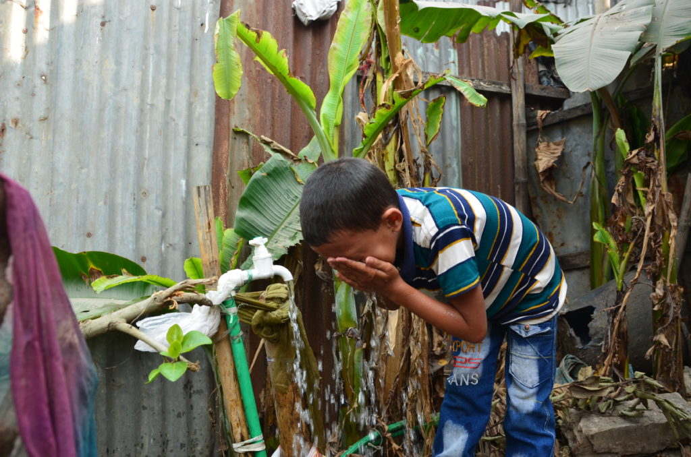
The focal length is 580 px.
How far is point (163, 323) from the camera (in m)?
2.289
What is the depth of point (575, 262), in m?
4.297
